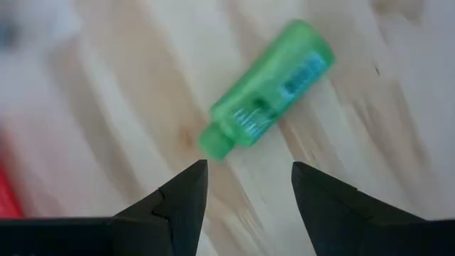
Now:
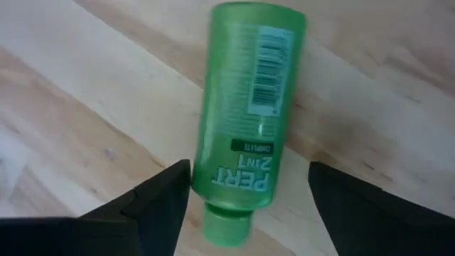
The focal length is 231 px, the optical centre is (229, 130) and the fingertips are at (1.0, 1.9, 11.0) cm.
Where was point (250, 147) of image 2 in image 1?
[266, 108]
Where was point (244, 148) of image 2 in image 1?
[263, 106]
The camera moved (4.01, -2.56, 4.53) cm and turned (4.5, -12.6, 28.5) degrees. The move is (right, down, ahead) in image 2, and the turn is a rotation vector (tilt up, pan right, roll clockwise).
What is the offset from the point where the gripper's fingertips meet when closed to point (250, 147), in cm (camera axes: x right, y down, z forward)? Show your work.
Match in image 1: (266, 108)
Lens distortion: small
Without the rotation = (266, 108) rotated by (-4.5, 12.6, -28.5) degrees = (307, 96)
Shift in x = 307 - 250 = 57 px
Pixels from centre = 307 - 229 = 78 px
Depth = (focal length * move right - pixels from centre * move ahead) / shift = (231 * 4.01 - 78 * 4.53) / 57 = (926.31 - 353.34) / 57 = 572.97 / 57 = 10.1 cm
Right of the camera = (x - centre x) * depth / focal length = (250 - 229) * 10.1 / 231 = 0.9 cm
Down from the camera = (y - centre y) * depth / focal length = (147 - 130) * 10.1 / 231 = 0.7 cm
From the fingertips = (right, down, depth) - fingertips = (0.9, 0.7, 10.1) - (1.0, 1.9, 11.0) = (-0.1, -1.2, -0.9) cm
Would closing now pinch that exact spot? maybe
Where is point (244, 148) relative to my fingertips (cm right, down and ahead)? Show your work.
Match in image 1: (263, 106)
Lens distortion: small
Without the rotation = (263, 106) rotated by (-4.5, 12.6, -28.5) degrees = (303, 96)
Shift in x = 303 - 244 = 59 px
Pixels from centre = 303 - 229 = 74 px
Depth = (focal length * move right - pixels from centre * move ahead) / shift = (231 * 4.01 - 74 * 4.53) / 59 = (926.31 - 335.22) / 59 = 591.09 / 59 = 10.0 cm
Right of the camera = (x - centre x) * depth / focal length = (244 - 229) * 10.0 / 231 = 0.6 cm
Down from the camera = (y - centre y) * depth / focal length = (148 - 130) * 10.0 / 231 = 0.8 cm
From the fingertips = (right, down, depth) - fingertips = (0.6, 0.8, 10.0) - (1.0, 1.9, 11.0) = (-0.4, -1.1, -1.0) cm
Would closing now pinch that exact spot? maybe
